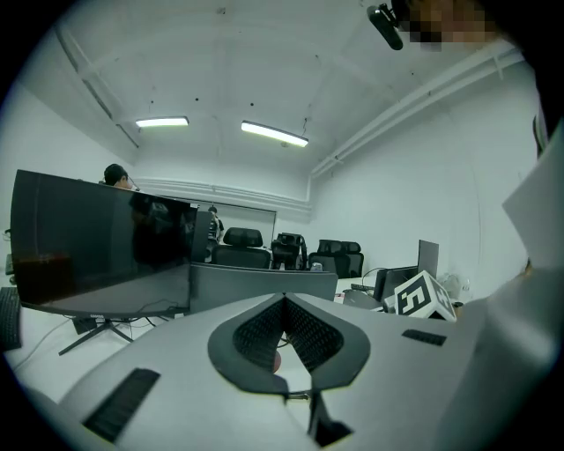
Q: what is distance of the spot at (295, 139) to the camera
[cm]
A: 208.9 cm
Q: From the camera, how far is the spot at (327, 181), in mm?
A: 3284 mm
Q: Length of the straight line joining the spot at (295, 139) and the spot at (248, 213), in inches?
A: 89.7 in
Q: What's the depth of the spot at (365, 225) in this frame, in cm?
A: 202.9 cm
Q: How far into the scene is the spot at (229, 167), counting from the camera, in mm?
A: 3234 mm
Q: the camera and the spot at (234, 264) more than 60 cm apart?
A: Yep
